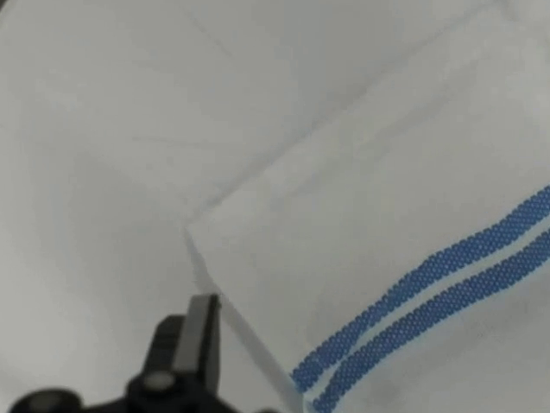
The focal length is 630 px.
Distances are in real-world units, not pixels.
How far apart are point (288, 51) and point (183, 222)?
0.067 meters

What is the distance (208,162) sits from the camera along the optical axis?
0.213 m

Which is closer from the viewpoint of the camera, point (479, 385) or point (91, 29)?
point (91, 29)

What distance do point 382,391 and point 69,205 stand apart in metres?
0.129

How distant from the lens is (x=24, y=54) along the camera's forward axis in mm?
201

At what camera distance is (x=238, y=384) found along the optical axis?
0.229 m

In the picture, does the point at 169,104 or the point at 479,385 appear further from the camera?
the point at 479,385

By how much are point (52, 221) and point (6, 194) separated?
1.7 centimetres

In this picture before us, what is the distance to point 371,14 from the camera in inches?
8.27

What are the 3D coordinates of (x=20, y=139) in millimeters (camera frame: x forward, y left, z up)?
(205, 82, 21)

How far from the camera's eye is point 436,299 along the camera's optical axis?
222 mm

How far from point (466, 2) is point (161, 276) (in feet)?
0.450

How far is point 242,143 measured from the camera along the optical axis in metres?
0.214

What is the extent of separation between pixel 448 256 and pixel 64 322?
136 millimetres

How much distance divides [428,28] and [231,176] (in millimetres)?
81

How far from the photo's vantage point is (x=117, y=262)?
21.7 centimetres

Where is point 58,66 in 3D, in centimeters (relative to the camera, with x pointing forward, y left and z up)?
(20.2, 6.8, 4.4)

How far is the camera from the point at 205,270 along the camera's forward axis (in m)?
0.222

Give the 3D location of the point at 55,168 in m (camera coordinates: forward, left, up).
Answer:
(0.208, 0.072, 0.012)

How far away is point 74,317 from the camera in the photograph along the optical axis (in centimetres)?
21.9
